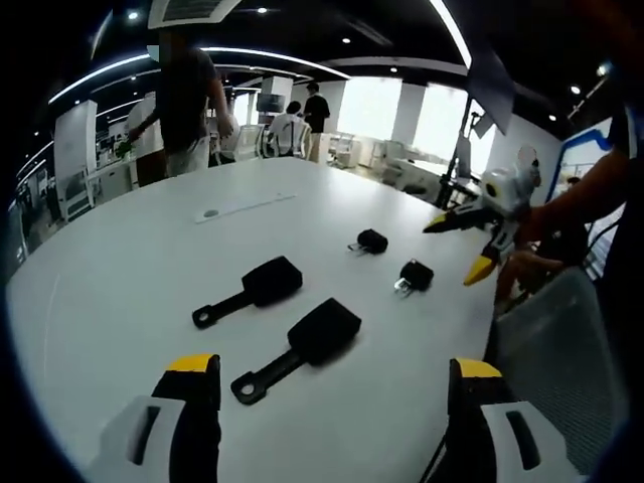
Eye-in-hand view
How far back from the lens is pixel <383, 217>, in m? Depth: 0.543 m.
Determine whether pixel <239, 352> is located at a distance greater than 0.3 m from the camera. No
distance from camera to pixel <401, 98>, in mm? Approximately 3739 mm.
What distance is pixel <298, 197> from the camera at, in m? Roughly 0.568 m from the viewpoint.
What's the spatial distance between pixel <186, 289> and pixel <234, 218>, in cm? 22.0 cm
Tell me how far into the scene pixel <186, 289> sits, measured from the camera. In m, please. Pixel <186, 289> sits about 0.249 m away.
